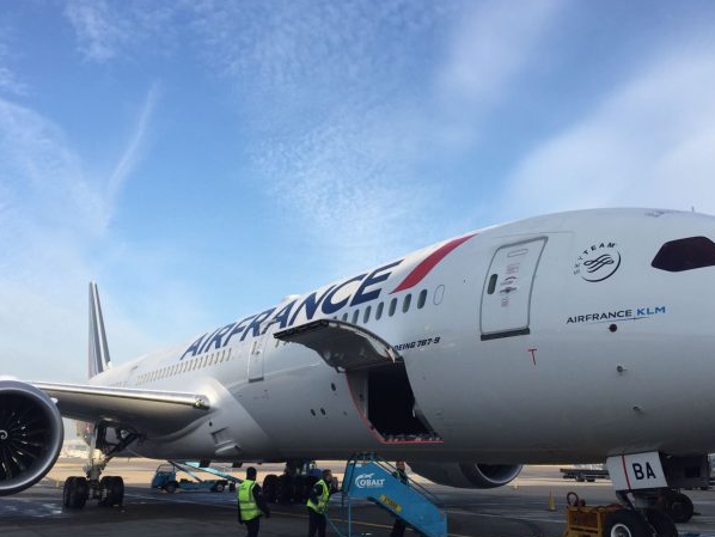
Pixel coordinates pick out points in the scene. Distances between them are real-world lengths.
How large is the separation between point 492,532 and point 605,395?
5.54m

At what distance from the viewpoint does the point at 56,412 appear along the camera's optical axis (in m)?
11.8

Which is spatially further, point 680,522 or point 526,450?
point 680,522

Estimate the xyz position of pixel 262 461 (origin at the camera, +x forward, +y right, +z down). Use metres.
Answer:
(15.96, -2.09, 4.24)

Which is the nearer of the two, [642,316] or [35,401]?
[642,316]

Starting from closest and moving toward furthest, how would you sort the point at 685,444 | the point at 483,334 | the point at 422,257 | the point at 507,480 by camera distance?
1. the point at 685,444
2. the point at 483,334
3. the point at 422,257
4. the point at 507,480

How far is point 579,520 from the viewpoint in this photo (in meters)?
9.96

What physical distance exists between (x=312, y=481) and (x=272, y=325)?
7.33 meters

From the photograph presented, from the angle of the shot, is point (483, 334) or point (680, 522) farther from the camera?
point (680, 522)

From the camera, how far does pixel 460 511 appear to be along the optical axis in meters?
17.2

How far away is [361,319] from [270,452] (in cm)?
461

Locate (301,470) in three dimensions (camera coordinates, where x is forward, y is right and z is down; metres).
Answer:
(21.35, -1.64, 5.96)

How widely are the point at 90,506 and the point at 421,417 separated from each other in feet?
42.7

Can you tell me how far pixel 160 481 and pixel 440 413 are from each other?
2148 centimetres

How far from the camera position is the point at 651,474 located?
26.7 ft

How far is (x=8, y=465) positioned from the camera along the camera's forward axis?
38.0ft

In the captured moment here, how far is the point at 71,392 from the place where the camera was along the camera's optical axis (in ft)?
49.3

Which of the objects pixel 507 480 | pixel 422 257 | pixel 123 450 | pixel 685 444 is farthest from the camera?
pixel 123 450

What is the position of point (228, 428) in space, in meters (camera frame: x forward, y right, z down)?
(15.46, -2.74, 3.41)

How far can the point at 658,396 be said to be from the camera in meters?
7.60

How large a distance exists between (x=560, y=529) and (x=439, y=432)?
4.68 metres

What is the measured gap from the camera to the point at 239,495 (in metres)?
9.51

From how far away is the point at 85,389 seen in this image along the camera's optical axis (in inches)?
597
